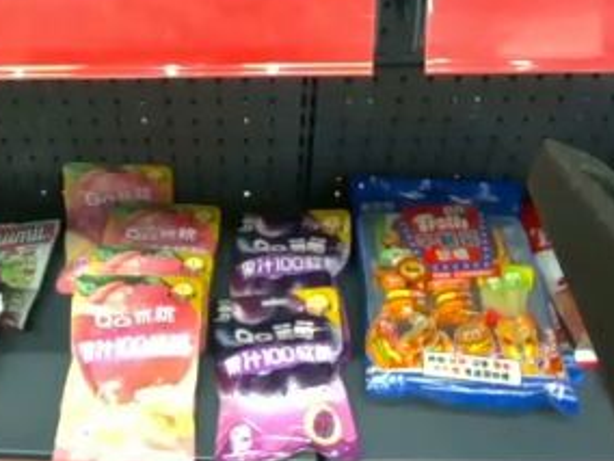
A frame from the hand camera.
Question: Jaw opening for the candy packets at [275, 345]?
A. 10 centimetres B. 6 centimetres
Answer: A

